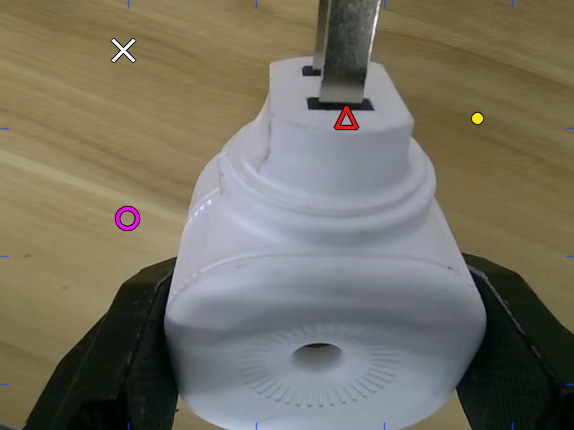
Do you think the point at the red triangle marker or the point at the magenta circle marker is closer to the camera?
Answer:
point at the red triangle marker
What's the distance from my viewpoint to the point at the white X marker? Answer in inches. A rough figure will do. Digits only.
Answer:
6
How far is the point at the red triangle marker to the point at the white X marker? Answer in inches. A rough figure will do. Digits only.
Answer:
5
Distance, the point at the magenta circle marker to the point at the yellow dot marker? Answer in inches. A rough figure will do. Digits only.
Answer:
5
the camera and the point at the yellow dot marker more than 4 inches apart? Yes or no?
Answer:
Yes
